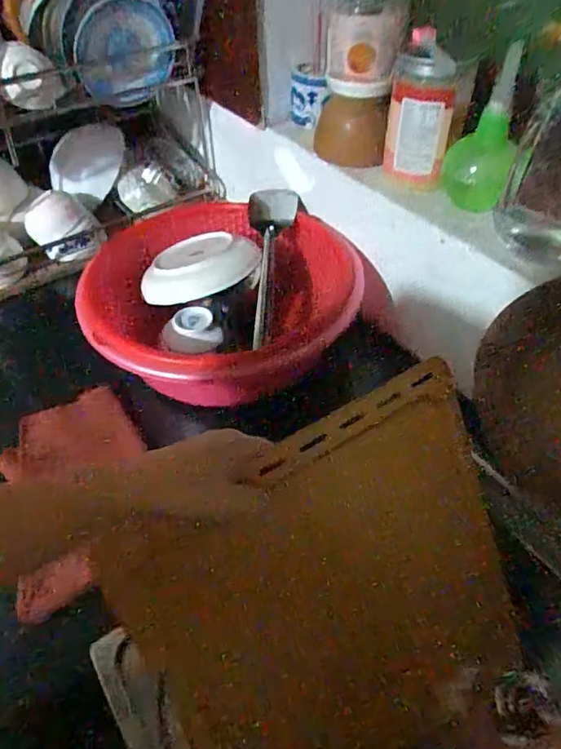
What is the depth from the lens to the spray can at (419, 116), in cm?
61.2
